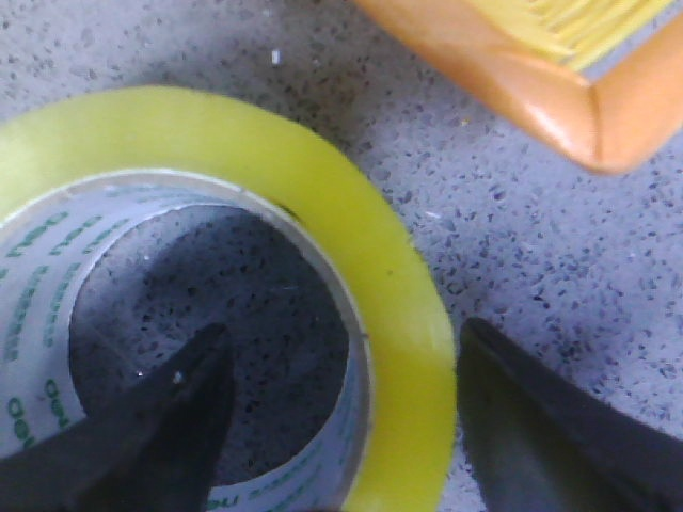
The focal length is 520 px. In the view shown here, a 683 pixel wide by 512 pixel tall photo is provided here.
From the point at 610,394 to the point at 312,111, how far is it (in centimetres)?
11.0

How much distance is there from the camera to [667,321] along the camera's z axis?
0.466ft

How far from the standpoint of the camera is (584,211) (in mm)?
143

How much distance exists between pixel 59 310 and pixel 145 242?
2.6 centimetres

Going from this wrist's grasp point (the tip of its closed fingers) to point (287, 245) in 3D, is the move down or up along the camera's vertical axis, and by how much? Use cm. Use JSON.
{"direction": "up", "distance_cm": 3.0}

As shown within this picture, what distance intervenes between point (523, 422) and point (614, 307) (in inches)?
3.04

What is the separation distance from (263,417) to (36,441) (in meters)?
0.052

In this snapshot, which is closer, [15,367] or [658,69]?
[658,69]

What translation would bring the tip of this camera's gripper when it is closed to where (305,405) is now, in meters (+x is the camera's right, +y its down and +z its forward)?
(-0.009, 0.012, 0.023)

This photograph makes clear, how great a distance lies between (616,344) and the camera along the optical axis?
14.2 cm

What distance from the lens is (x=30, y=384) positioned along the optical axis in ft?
0.405

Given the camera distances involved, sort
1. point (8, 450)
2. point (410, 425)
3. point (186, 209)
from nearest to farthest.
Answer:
point (410, 425)
point (8, 450)
point (186, 209)

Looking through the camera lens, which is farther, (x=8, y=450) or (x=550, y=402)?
(x=8, y=450)

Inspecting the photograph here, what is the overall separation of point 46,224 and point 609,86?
101 millimetres

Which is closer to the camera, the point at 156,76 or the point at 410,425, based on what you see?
the point at 410,425

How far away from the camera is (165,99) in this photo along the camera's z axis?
9.2 centimetres

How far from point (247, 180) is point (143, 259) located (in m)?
0.062

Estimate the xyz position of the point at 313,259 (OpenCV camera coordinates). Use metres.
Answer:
(-0.005, 0.004, 0.093)

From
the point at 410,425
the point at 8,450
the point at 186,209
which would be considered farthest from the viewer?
the point at 186,209

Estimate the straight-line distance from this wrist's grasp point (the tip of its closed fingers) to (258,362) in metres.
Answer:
0.031

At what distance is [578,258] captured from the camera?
0.142 metres

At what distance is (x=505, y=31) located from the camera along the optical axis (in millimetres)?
79

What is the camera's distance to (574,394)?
0.266 ft

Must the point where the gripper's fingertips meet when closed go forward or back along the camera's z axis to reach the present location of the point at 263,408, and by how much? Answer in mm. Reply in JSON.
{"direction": "forward", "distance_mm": 23}

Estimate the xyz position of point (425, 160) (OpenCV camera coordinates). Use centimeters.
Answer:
(2.2, -2.0, 14.2)

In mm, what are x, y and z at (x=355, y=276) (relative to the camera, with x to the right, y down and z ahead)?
(2, 7, 91)

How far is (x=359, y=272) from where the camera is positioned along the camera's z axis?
9.1 cm
